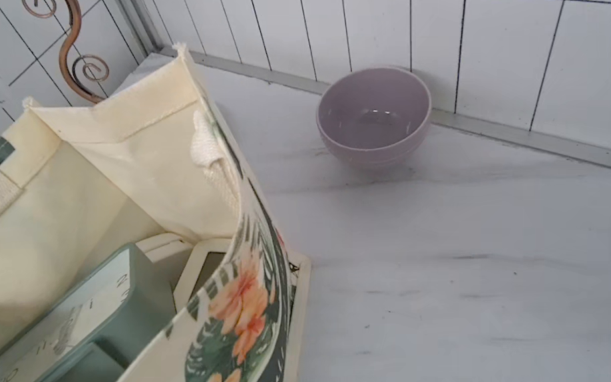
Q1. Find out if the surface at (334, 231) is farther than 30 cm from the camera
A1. Yes.

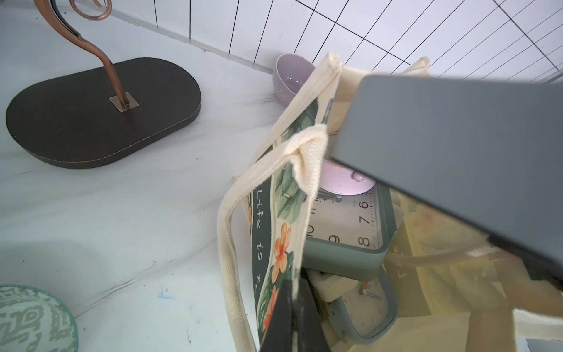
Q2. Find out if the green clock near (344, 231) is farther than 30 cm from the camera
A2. No.

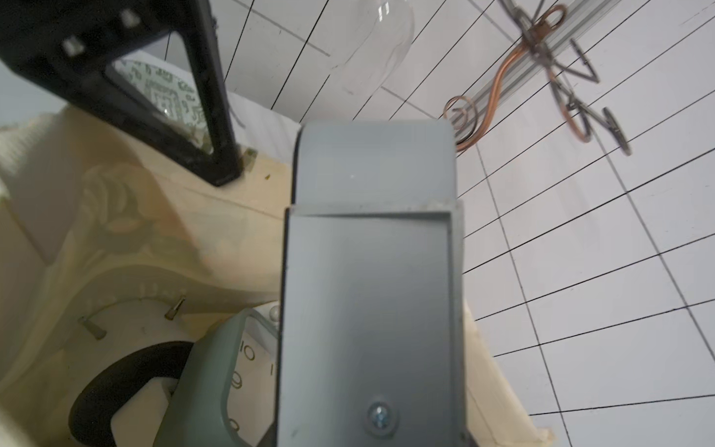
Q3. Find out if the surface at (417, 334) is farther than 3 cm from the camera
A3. Yes.

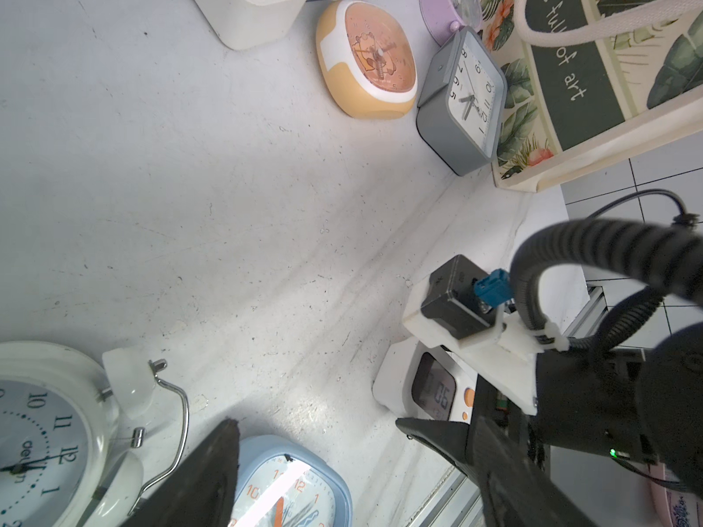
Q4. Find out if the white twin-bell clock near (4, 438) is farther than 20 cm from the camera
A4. No.

